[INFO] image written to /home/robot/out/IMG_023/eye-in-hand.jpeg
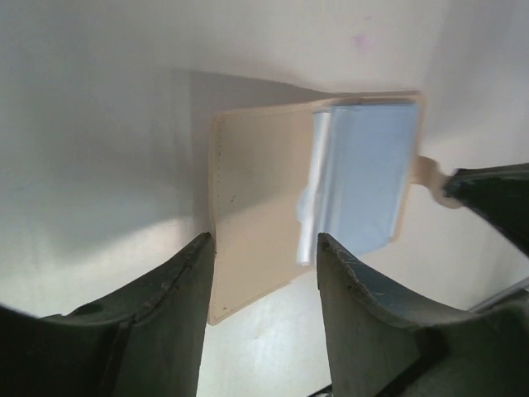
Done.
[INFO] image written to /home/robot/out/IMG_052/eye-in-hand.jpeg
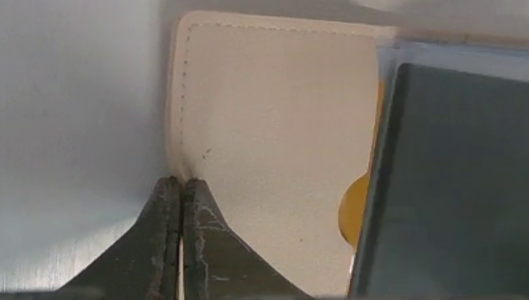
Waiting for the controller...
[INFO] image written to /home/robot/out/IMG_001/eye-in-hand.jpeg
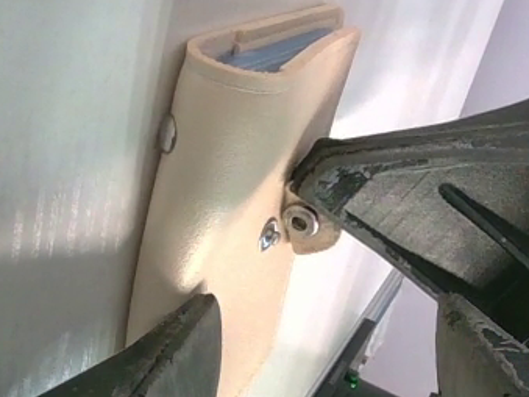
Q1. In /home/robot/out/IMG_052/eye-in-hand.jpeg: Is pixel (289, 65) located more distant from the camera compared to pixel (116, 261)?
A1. yes

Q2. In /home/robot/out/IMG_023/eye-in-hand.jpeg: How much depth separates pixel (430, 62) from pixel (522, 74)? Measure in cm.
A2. Estimated 7 cm.

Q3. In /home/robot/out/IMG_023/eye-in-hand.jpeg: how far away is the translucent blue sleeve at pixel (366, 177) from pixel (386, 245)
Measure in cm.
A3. About 7 cm apart.

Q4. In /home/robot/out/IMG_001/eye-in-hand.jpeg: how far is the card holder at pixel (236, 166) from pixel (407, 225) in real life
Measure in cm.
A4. They're about 6 cm apart.

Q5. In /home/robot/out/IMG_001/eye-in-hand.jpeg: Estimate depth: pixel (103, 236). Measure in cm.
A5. Estimated at 12 cm.

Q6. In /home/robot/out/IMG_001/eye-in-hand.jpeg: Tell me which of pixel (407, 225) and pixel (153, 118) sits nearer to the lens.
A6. Pixel (153, 118) is nearer the lens.

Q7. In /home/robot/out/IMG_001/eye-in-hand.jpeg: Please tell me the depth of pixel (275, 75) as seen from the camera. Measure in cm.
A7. About 13 cm from the camera.

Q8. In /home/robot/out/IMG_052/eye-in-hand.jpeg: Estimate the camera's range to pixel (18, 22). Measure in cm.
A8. Pixel (18, 22) sits about 12 cm away.

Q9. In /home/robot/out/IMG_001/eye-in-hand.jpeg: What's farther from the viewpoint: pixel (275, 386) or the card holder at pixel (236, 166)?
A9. Farther: pixel (275, 386)

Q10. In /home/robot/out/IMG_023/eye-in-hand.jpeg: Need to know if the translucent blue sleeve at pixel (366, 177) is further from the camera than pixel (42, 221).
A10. yes

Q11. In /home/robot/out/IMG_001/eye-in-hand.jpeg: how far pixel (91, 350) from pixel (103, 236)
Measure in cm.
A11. Estimated: 3 cm.

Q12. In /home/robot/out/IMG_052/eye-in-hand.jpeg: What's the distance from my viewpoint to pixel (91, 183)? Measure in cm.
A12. Somewhere near 14 cm.

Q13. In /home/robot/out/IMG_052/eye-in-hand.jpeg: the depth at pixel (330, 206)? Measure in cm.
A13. That's 18 cm.

